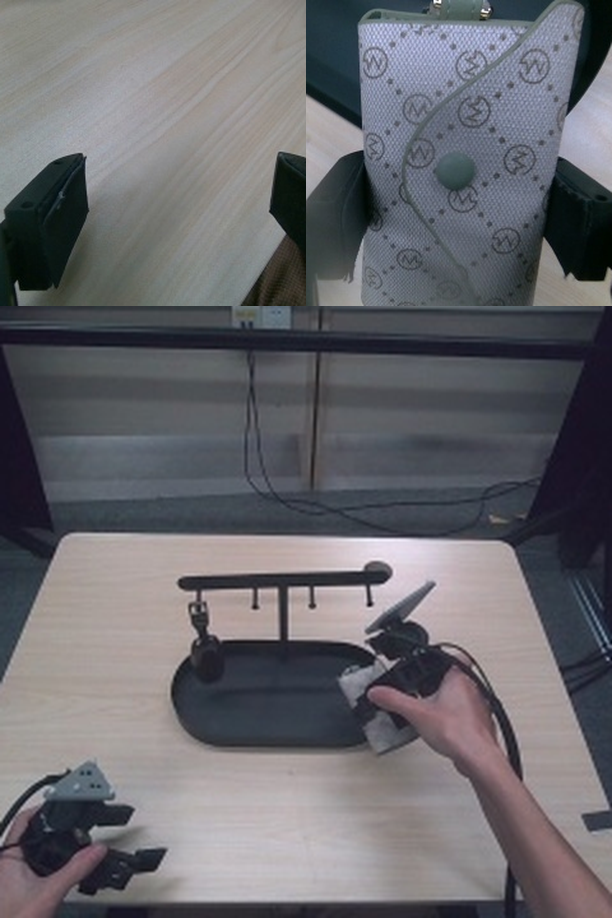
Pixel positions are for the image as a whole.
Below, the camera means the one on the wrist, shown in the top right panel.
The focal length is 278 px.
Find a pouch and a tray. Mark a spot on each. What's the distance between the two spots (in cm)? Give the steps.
Pouch: at (467, 166), depth ≈ 7.5 cm
Tray: at (308, 45), depth ≈ 19.2 cm
Gap across the image ≈ 12.2 cm
Depth gap = 19.2 − 7.5 = 11.7 cm
Distance = √(gap across the image² + depth gap²) = √(12.2² + 11.7²) = 16.9 cm
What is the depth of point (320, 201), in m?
0.068
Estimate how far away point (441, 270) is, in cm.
8.4
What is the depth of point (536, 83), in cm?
6.8
